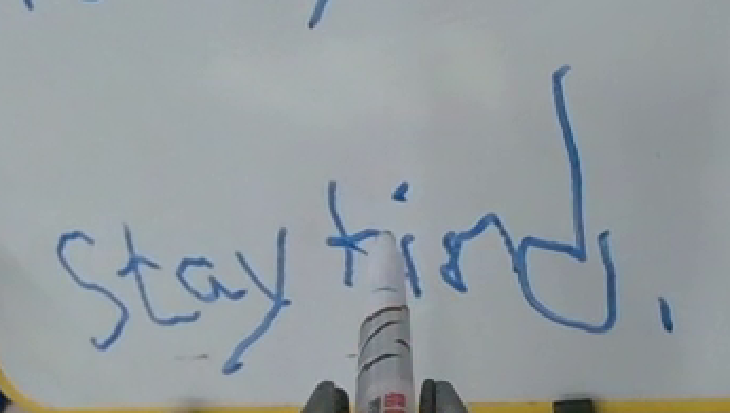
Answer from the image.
I need the actual distance from the point at <314, 356> to the point at <7, 39>, not the on-screen one. -> 150mm
How far does the point at <227, 246> lie from the point of view of this shot? -> 325mm
Depth comparison between the point at <695, 236> and the point at <7, 39>: which is farther? -> the point at <7, 39>
What depth does the camera see the point at <400, 204> at? -> 293mm
How far is the point at <151, 198> from me, looking through this camera? -> 326mm
I'd like the distance from the camera to the point at <301, 204>. -> 305mm
please estimate depth for the point at <314, 356> -> 335mm
Give me the direct distance from the point at <400, 204> to the point at <301, 204>. -> 35mm
